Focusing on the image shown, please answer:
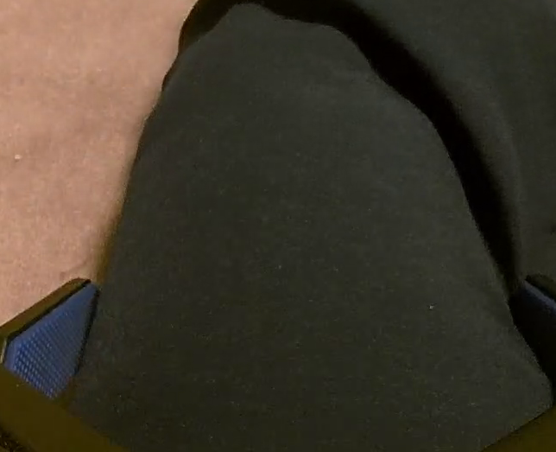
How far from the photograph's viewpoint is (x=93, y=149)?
20.0cm

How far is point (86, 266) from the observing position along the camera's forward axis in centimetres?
17.7

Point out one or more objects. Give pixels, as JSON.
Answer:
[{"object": "dark navy garment", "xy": [346, 123]}]

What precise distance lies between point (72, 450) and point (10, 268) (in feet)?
0.35

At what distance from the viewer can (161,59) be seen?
9.27 inches

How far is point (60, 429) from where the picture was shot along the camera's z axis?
74mm

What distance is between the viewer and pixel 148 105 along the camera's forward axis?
220mm

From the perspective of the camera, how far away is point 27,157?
0.19 metres

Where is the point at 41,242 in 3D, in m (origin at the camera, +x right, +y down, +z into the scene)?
(-0.066, 0.006, 0.174)

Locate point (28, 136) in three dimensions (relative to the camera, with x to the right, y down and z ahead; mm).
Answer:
(-79, -26, 192)

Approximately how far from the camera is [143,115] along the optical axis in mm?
217

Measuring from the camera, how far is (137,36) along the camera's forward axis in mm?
237
